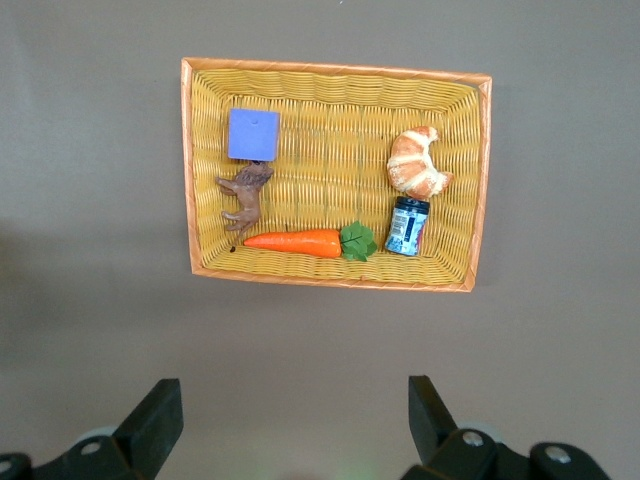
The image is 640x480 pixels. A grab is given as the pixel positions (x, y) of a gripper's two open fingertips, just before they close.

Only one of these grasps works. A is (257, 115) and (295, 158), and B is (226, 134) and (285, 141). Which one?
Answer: B

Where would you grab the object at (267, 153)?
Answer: [[226, 134], [287, 139]]

